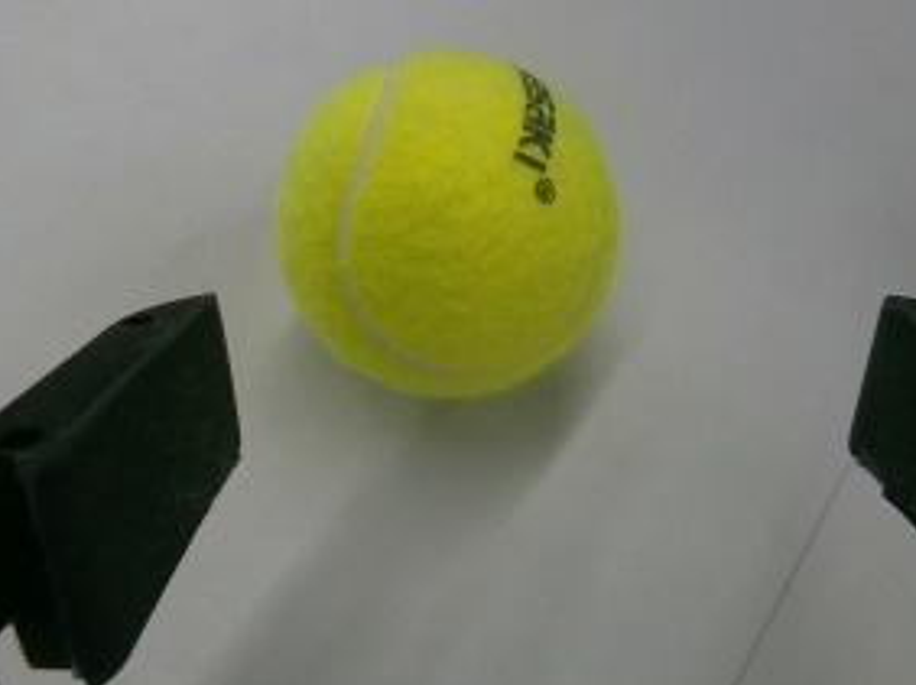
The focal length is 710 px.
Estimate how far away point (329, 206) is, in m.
0.113
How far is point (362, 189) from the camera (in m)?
0.110
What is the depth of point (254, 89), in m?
0.194
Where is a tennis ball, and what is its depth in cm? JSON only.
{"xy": [449, 215], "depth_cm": 10.8}
